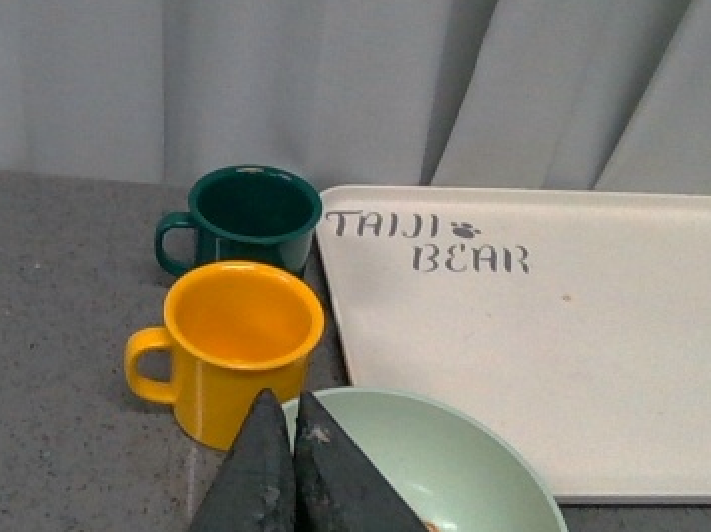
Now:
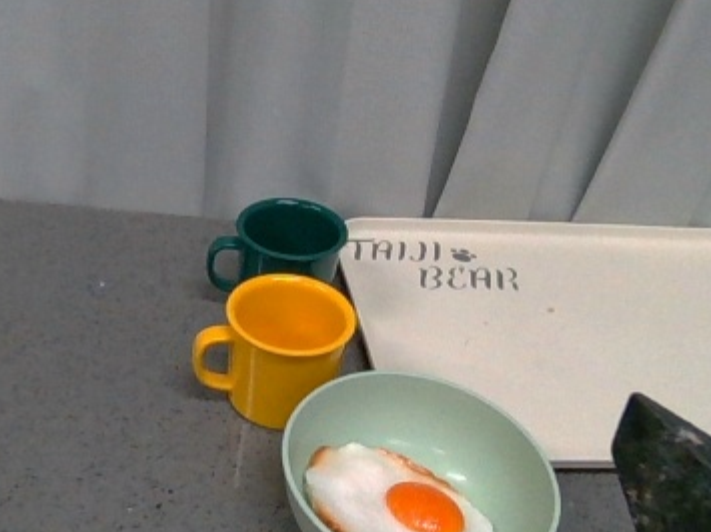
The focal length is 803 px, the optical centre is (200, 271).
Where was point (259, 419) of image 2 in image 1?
[207, 438]
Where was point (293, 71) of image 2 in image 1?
[264, 12]
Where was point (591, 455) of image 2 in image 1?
[612, 487]
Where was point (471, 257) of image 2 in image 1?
[474, 232]
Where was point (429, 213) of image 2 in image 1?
[426, 178]
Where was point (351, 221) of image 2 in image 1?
[331, 190]
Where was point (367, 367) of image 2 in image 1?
[342, 371]
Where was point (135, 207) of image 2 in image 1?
[86, 173]
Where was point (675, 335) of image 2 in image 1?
out of view
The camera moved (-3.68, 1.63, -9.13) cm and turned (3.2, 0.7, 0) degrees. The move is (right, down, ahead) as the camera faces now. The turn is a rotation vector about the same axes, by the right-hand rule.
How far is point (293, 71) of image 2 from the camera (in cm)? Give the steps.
Match in image 1: (264, 12)
Lens distortion: small
Without the rotation = (264, 12) rotated by (-3.2, -0.7, 0) degrees = (253, 61)
Parallax in x = 253 - 293 = -40 px
Pixels from centre = 253 - 200 = 53 px
Depth = (focal length * move right - pixels from centre * move ahead) / parallax = (803 * (-3.68) - 53 * (-9.13)) / (-40) = (-2955.04 - (-483.89)) / (-40) = -2471.15 / (-40) = 61.8 cm
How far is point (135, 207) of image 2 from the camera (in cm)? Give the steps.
Match in image 1: (86, 173)
Lens distortion: small
Without the rotation = (86, 173) rotated by (-3.2, -0.7, 0) degrees = (77, 218)
Parallax in x = 77 - 135 = -58 px
Pixels from centre = 77 - 200 = -123 px
Depth = (focal length * move right - pixels from centre * move ahead) / parallax = (803 * (-3.68) - (-123) * (-9.13)) / (-58) = (-2955.04 - 1122.99) / (-58) = -4078.03 / (-58) = 70.3 cm
